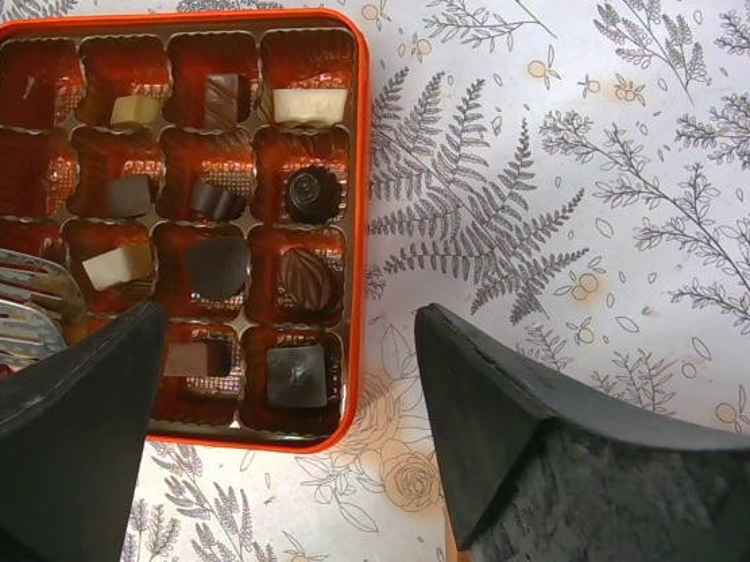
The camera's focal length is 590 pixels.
(1) Moving the gripper 20 centimetres ahead, are its fingertips left short of the cream-white rectangular chocolate located at [116, 266]? Yes or no?
Solution: no
(2) To line up with the gripper, should the cream-white rectangular chocolate located at [116, 266] travel right or left across the picture?
Solution: right
(3) In the picture, is the ribbed brown chocolate located at [304, 271] further left or further right than the orange box located at [57, 66]?
Solution: right
(4) I need the image direction: is the ribbed brown chocolate located at [304, 271] up or down from the orange box located at [57, 66] in this shot?
Solution: down
(5) Would a 10 centimetres advance of the gripper leave its fingertips short of the spot where they're even with the ribbed brown chocolate located at [304, 271]? Yes or no?
Solution: no
(6) In the displayed image, does the orange box located at [57, 66] lie down or up relative to the cream-white rectangular chocolate located at [116, 266]?
Solution: up
